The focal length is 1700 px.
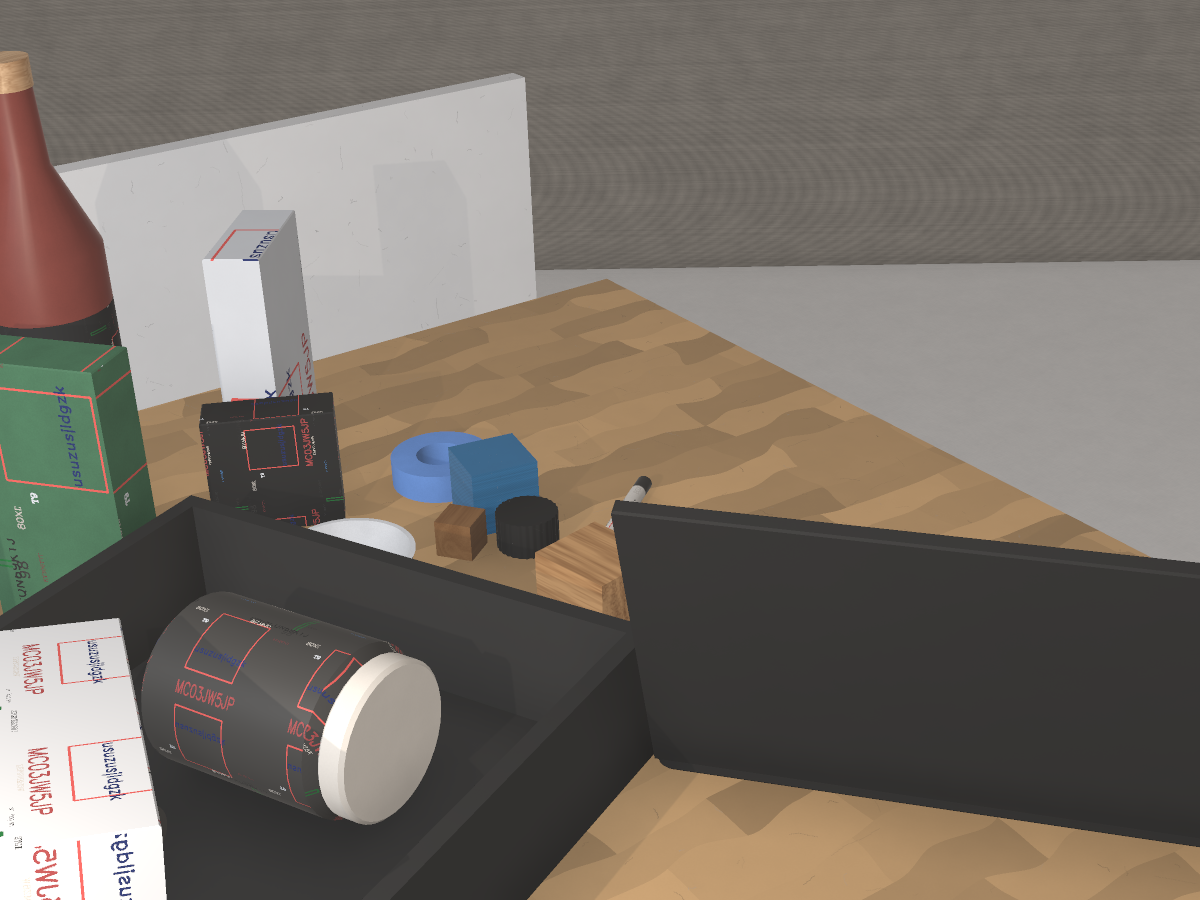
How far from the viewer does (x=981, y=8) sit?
12.091 feet

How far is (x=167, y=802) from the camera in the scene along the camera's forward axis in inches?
33.09

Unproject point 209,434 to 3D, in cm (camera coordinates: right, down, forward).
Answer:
(-24.0, -1.0, 104.8)

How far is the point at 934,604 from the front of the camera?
70.9 cm

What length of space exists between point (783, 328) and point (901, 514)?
8.536 ft

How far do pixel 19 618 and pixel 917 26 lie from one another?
3176 millimetres

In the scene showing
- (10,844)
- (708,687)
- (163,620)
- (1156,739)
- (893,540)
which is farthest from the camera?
(163,620)

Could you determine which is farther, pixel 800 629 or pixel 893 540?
pixel 800 629

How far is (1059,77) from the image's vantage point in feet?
12.294

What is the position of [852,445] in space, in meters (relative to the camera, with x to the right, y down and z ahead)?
(0.172, -0.003, 1.163)

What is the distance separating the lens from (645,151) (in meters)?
3.863

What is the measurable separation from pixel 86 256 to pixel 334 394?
0.287 m

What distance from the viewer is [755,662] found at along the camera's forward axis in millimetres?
770

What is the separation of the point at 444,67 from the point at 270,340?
2.844 m

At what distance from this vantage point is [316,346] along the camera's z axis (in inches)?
58.00

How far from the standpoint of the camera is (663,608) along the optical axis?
29.82 inches

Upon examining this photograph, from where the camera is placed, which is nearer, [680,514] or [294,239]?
[680,514]
